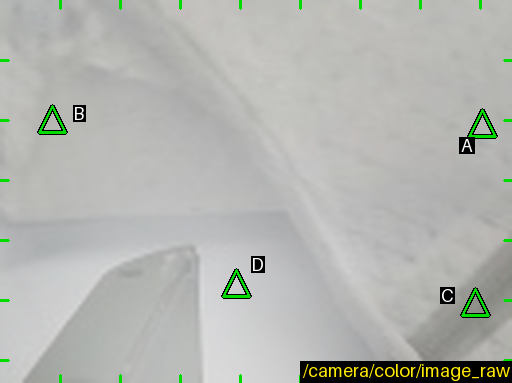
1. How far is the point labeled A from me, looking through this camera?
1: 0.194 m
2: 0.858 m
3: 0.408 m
1
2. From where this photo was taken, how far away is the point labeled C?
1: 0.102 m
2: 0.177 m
2
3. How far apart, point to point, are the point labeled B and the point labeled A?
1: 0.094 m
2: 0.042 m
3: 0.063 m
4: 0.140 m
1
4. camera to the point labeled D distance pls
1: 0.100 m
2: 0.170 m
2
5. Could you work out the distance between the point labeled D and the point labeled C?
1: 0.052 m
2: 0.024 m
1
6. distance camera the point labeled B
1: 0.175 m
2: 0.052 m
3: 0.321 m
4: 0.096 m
1
